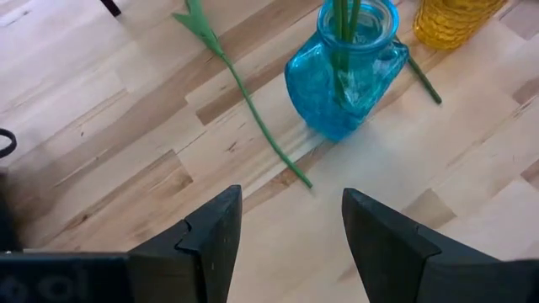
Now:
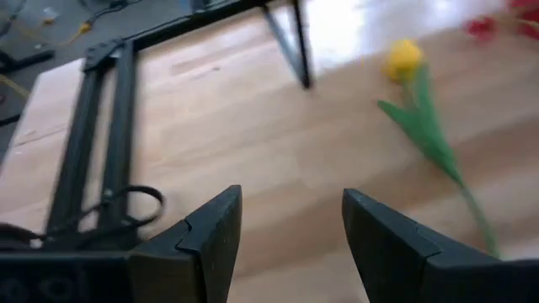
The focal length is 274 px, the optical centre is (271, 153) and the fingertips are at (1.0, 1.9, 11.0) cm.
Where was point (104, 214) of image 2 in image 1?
out of view
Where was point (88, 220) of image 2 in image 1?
out of view
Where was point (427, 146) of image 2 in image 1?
[203, 38]
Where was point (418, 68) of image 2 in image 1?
out of view
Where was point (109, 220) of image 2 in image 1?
out of view
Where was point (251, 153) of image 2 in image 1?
[82, 80]
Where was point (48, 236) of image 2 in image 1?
out of view
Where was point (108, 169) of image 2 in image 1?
out of view
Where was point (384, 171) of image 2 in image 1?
[180, 64]
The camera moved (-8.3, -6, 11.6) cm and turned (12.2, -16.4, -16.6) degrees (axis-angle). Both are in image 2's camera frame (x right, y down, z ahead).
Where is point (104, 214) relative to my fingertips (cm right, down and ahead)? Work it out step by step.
In image 1: out of view, so can't triangulate
Estimated depth ≈ 25.5 cm
Right of the camera ≈ -15.7 cm
Down from the camera ≈ 5.7 cm
From the fingertips = (right, down, depth) - fingertips = (-15.7, 5.7, 25.5) - (1.0, 1.9, 11.0) = (-16.7, 3.8, 14.5) cm
Between the fingers? no
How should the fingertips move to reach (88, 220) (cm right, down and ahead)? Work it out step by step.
In image 1: out of view, so can't triangulate
Estimated depth ≈ 26.4 cm
Right of the camera ≈ -17.8 cm
Down from the camera ≈ 6.6 cm
From the fingertips = (right, down, depth) - fingertips = (-17.8, 6.6, 26.4) - (1.0, 1.9, 11.0) = (-18.8, 4.7, 15.4) cm
Between the fingers? no
